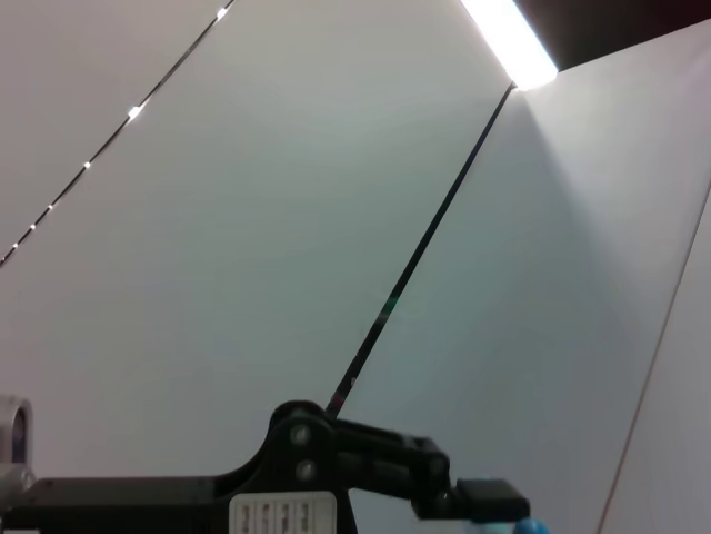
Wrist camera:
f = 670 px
What depth would a depth sensor at the camera report for the spot at pixel column 172, row 355 in centimeters? Roughly is fine. -> 72 centimeters.
How far from the spot at pixel column 321, row 273 is the spot at pixel column 510, row 132 in centimeters? Roughly is fine. -> 35 centimeters.
Give me the direct distance from the spot at pixel column 206, row 169 to the spot at pixel column 137, row 408. Measure in centimeters. Roughly is fine. -> 27 centimeters.
Would you say the spot at pixel column 321, row 273 lies more than 180 centimeters from where the camera is? -> No.
Please tell me the depth of the spot at pixel column 533, row 500 as seen from the camera. Measure in centimeters. Roughly is fine. -> 59 centimeters.
